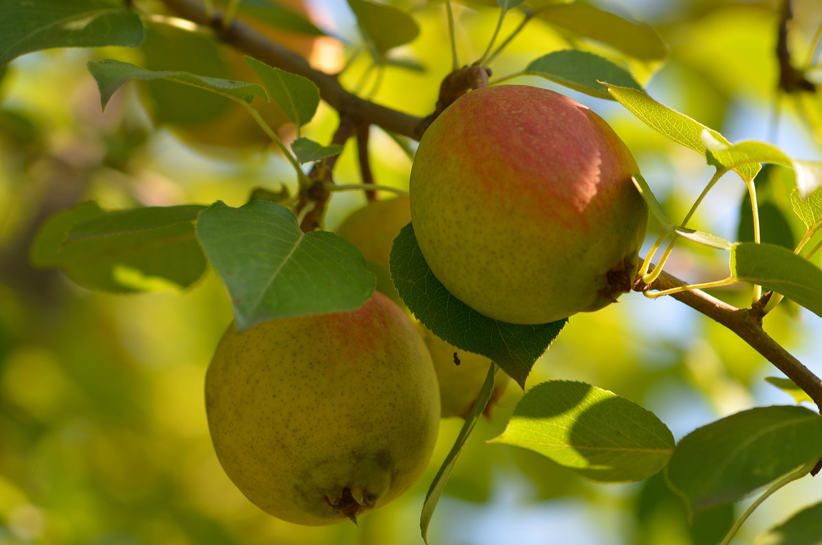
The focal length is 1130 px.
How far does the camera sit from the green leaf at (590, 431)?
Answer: 13.1 in
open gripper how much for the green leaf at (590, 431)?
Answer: 1.0 in
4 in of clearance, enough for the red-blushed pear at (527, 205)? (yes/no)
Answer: yes
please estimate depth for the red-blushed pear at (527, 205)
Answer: 11.4 in
